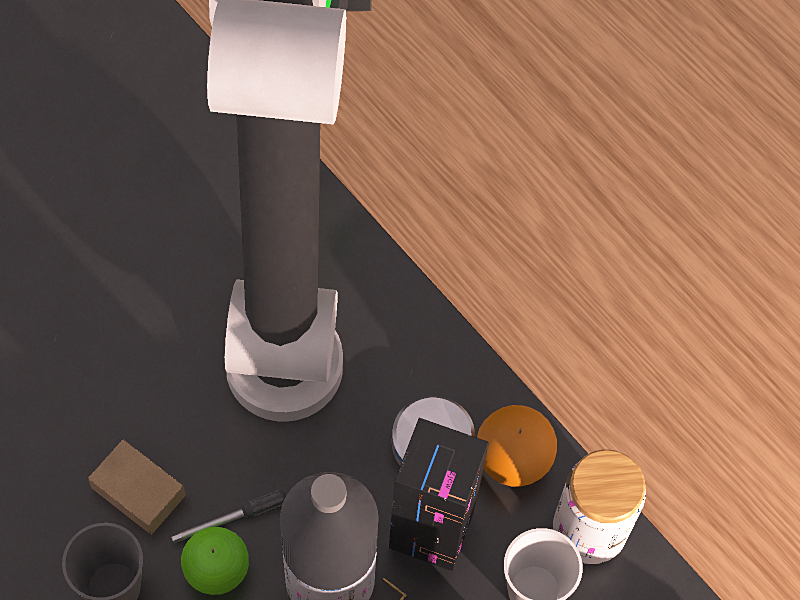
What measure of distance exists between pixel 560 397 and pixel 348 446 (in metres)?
0.738

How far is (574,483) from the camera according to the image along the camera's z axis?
1.749 m

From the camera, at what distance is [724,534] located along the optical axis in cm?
251.7

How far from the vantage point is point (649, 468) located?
2.553m

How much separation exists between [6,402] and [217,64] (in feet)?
1.982

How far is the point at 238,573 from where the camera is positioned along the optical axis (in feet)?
5.920

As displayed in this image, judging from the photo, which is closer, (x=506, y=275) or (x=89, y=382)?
(x=89, y=382)

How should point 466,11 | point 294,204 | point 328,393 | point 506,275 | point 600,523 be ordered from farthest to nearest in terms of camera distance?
point 466,11, point 506,275, point 328,393, point 600,523, point 294,204

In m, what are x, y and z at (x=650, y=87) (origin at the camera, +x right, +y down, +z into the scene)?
(0.383, -0.325, 2.807)

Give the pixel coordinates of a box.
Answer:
[436,493]

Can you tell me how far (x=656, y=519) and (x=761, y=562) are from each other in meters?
0.152

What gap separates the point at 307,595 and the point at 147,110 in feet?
2.072

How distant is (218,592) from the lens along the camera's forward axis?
1.808 meters

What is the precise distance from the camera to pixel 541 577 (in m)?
1.855

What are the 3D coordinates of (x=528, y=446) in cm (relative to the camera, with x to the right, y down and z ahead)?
(12.9, 14.7, 183.8)

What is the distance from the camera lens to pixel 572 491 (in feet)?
5.732

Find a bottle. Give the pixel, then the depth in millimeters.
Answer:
(329,539), 1597 millimeters

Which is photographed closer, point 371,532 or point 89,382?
point 371,532

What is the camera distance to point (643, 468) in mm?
2553
